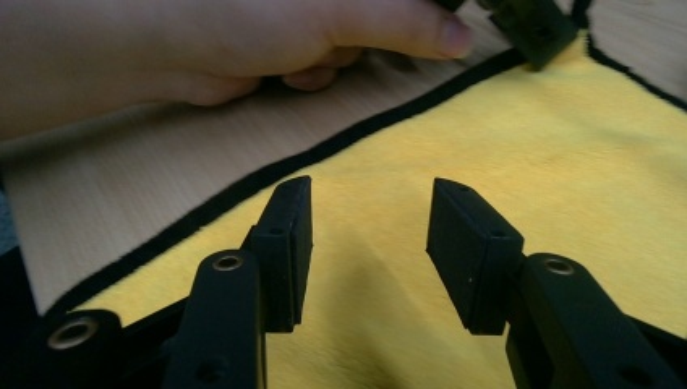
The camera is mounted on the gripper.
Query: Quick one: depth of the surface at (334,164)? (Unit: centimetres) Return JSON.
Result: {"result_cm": 15.9}
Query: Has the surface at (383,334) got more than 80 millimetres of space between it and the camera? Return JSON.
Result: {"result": true}
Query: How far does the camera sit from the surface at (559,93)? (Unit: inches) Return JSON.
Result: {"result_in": 7.1}
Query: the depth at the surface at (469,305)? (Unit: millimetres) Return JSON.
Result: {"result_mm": 79}
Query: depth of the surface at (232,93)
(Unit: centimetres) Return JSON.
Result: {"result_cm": 16.9}
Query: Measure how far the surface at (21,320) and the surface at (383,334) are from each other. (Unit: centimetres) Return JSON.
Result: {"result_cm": 13.0}
